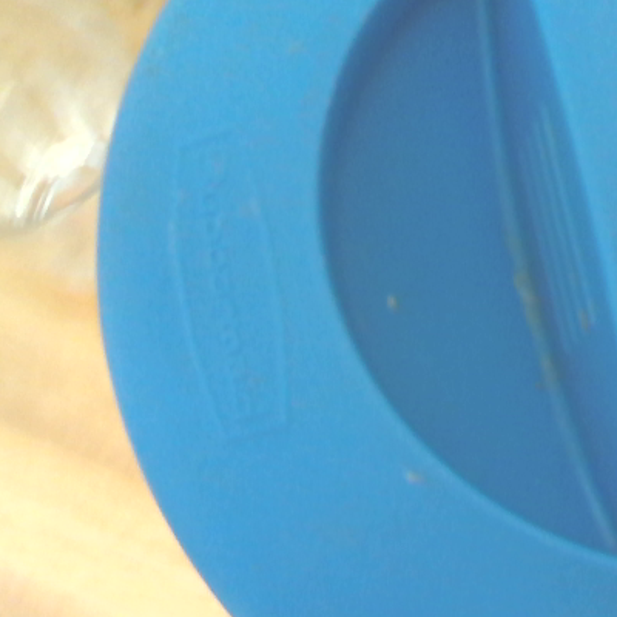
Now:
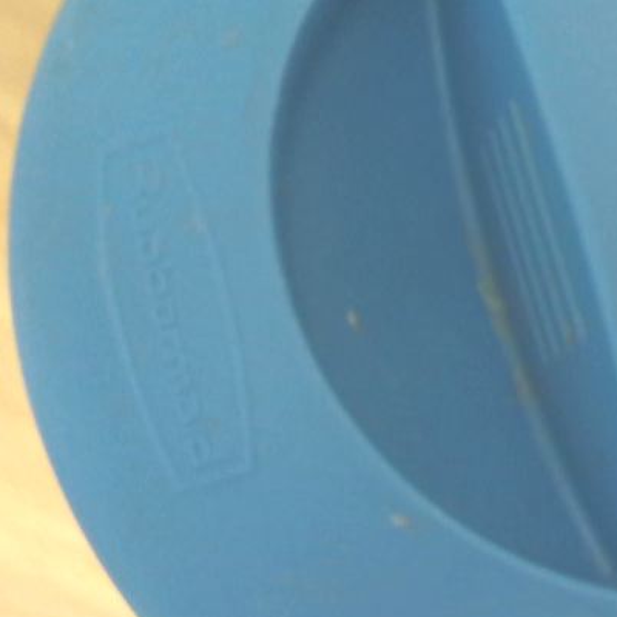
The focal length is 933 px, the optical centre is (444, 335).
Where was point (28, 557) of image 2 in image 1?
out of view
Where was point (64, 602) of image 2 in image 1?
out of view
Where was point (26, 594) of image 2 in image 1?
out of view
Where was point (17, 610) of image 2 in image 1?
out of view
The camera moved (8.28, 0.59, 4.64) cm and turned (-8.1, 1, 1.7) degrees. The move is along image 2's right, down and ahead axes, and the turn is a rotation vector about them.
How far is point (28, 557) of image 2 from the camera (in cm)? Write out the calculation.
In image 1: out of view, so can't triangulate
Estimated depth ≈ 37.6 cm
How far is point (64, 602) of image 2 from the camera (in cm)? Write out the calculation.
In image 1: out of view, so can't triangulate
Estimated depth ≈ 37.8 cm
